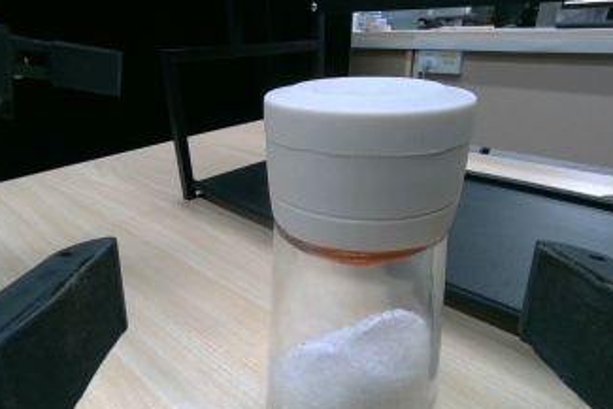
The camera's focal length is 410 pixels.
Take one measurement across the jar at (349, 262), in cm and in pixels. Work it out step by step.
Physical span: about 5.3 cm
Opposite edges: (272, 262), (444, 262)
Span in pixels = 444 - 272 = 172 px
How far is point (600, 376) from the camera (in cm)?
7.6
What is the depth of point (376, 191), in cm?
10.0
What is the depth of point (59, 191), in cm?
45.4
